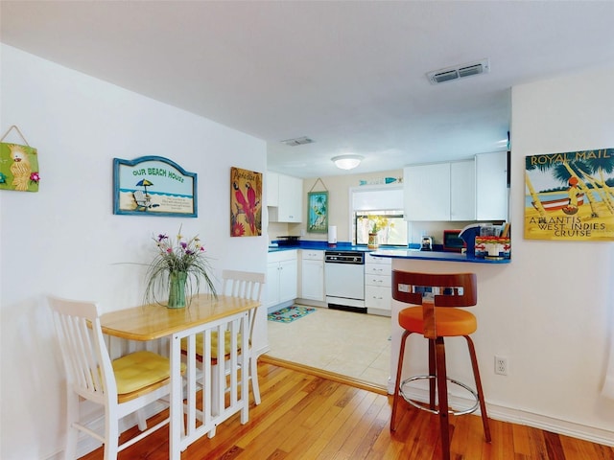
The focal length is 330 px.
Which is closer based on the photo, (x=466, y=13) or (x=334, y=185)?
(x=466, y=13)

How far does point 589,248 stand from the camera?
1964 mm

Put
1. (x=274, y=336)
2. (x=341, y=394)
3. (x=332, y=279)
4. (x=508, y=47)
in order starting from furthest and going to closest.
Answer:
1. (x=332, y=279)
2. (x=274, y=336)
3. (x=341, y=394)
4. (x=508, y=47)

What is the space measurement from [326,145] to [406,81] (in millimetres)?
1519

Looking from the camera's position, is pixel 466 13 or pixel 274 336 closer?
pixel 466 13

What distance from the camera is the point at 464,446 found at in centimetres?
192

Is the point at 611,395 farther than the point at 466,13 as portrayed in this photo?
Yes

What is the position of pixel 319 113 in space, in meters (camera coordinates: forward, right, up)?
(2.54, 0.10, 0.91)

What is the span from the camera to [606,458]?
180 cm

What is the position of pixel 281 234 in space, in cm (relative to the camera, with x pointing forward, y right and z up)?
(573, -45, -8)

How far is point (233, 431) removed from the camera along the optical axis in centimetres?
208

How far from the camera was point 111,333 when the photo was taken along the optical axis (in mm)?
1684

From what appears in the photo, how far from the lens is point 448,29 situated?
1.49m

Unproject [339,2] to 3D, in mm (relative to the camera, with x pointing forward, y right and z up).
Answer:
(1312, 129, 918)

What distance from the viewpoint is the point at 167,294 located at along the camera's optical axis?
95.0 inches

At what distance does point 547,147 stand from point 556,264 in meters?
0.75

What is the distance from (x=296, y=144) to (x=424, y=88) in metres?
1.58

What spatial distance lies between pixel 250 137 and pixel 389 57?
174cm

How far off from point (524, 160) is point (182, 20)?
213cm

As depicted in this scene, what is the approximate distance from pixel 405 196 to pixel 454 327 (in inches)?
121

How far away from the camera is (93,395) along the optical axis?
1.60m

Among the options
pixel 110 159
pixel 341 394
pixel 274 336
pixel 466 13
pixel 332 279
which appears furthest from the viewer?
pixel 332 279

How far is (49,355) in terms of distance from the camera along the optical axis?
1.79m
